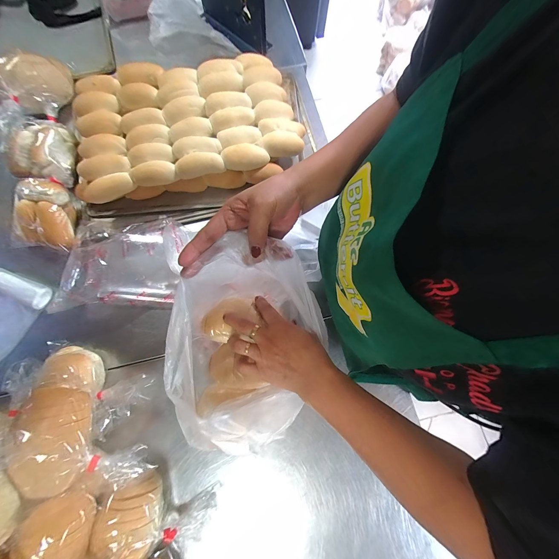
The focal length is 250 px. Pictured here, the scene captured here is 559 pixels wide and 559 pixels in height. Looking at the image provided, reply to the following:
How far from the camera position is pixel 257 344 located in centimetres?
32.8

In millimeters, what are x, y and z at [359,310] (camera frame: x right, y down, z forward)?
(82, 32, 254)

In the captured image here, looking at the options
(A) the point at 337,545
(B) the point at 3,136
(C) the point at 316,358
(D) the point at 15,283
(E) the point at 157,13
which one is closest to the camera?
(C) the point at 316,358

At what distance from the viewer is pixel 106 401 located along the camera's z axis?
383mm

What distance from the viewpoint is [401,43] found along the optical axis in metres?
1.409

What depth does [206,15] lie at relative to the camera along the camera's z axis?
626mm

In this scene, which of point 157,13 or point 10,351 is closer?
point 10,351

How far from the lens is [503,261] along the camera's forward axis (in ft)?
0.485

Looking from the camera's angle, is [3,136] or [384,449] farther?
[3,136]

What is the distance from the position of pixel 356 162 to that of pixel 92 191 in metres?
0.462

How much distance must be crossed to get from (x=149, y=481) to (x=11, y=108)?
2.366 feet

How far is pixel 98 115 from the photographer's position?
46.1 cm

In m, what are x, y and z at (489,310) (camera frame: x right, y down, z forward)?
(0.130, 0.019, 0.154)

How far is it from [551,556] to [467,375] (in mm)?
96

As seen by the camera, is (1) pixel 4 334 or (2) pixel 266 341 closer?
(2) pixel 266 341

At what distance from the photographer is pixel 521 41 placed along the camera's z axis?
0.140 m

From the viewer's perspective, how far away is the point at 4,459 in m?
0.281

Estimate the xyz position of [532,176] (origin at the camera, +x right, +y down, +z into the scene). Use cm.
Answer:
(14.3, -5.8, 14.1)

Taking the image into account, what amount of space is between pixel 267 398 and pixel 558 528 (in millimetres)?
253

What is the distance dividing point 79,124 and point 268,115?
1.136 feet

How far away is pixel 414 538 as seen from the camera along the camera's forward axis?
0.382 m

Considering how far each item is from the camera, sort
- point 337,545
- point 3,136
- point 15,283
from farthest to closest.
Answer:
1. point 3,136
2. point 15,283
3. point 337,545

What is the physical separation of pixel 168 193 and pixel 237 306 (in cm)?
29.3
